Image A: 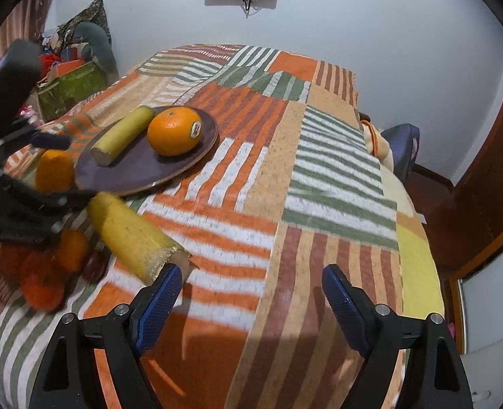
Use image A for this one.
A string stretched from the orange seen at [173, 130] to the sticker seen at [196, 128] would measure 0.025m.
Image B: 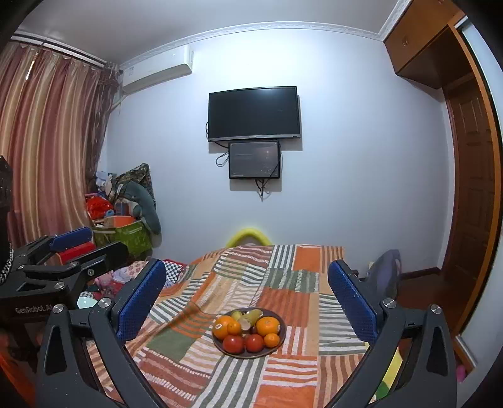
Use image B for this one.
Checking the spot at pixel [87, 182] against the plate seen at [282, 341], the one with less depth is the plate seen at [282, 341].
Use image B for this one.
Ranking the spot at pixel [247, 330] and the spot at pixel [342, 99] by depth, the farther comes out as the spot at pixel [342, 99].
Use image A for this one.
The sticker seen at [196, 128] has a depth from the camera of 0.209m.
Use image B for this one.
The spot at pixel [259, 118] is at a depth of 1.377m.
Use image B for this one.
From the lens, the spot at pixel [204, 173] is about 1.595m away.
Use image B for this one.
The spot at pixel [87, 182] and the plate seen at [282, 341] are 2.202m apart.
